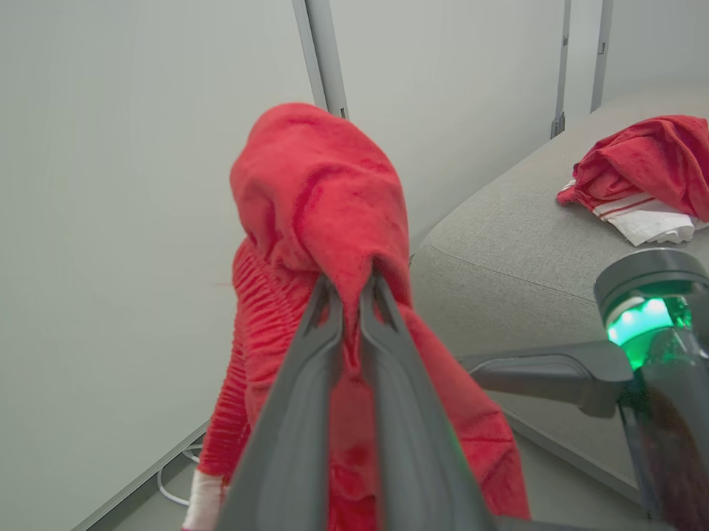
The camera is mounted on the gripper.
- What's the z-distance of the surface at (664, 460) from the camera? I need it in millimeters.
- It's roughly 96 mm from the lens.
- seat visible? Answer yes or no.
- yes
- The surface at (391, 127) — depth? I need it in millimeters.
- Maybe 784 mm.
